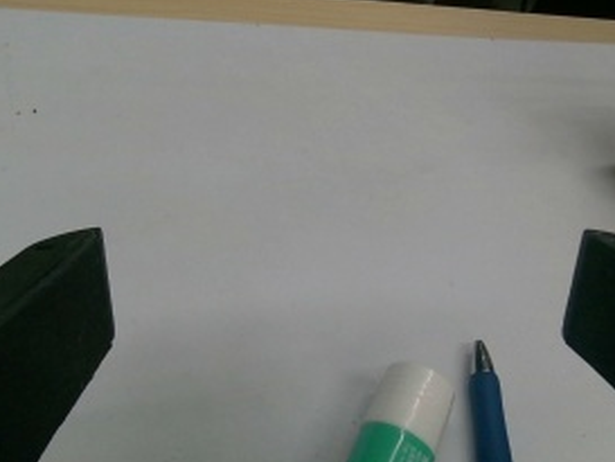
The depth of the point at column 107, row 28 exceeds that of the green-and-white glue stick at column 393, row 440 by 15.9 cm.
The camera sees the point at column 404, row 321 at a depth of 20.9 cm.
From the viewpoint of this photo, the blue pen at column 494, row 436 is 17.3 cm away.
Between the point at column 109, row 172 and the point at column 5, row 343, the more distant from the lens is the point at column 109, row 172.
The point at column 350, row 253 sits 22.8 cm from the camera.
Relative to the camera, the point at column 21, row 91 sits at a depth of 25.5 cm.
